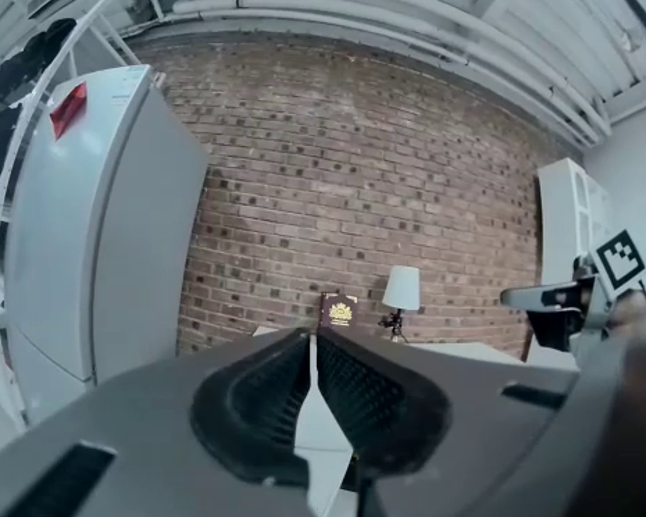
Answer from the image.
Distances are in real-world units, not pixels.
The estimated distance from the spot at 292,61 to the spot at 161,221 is 1167 millimetres.
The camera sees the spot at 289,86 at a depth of 914 millimetres.
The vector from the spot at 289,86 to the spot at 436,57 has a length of 1165 millimetres.
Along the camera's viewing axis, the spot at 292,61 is 906 millimetres out.
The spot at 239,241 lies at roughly 928 millimetres from the camera.
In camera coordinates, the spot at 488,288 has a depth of 1078 millimetres.
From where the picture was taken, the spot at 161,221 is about 605 millimetres away.
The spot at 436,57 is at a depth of 1005 millimetres.
